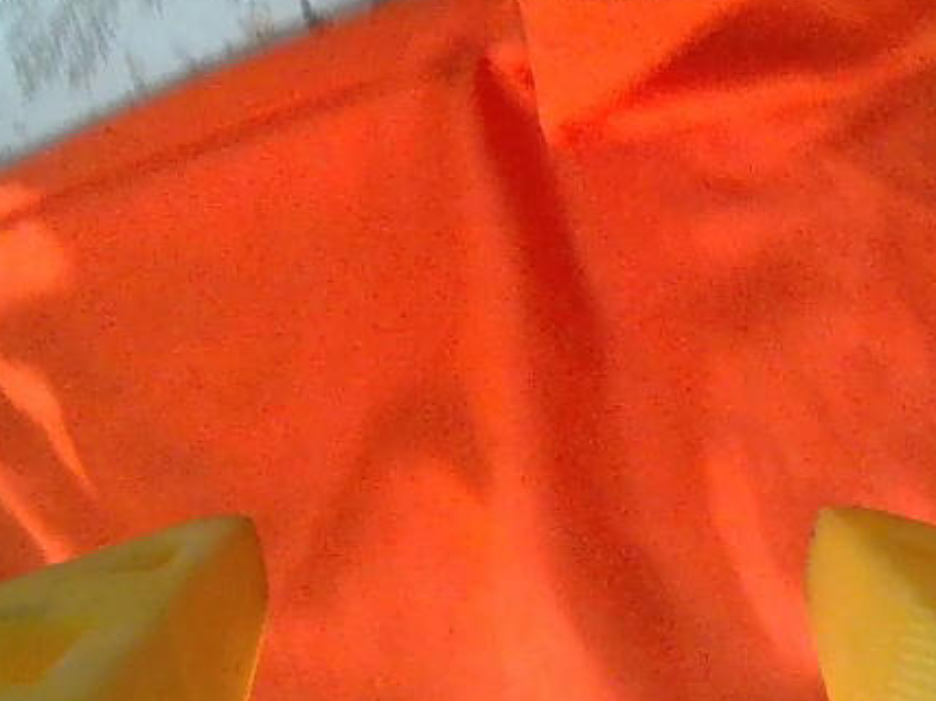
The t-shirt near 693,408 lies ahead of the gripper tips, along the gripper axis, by 6.5 centimetres.
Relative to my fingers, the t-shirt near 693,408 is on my right.
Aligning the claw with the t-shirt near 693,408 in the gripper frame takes 3.2 centimetres to the right and 3.0 centimetres down.
